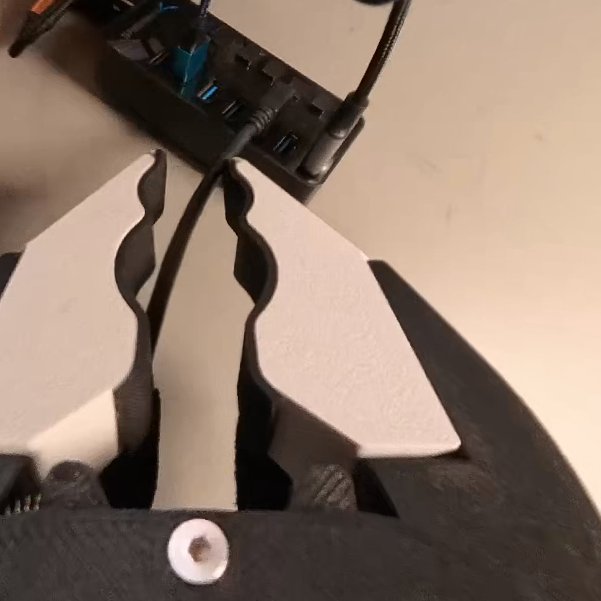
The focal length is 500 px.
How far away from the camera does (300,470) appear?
0.079 m

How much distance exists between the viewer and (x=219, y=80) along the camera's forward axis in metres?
0.184

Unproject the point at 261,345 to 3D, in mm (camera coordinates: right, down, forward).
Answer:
(-7, 6, 82)

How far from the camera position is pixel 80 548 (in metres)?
0.053

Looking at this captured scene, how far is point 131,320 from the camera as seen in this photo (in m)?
0.080

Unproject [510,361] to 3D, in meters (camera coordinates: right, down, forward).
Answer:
(0.078, 0.020, 0.227)

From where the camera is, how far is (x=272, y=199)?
4.48 inches

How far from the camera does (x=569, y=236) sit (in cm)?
24.9

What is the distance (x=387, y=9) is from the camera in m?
0.249

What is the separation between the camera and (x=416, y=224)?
0.229 meters

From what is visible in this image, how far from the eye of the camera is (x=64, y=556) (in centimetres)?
5.2
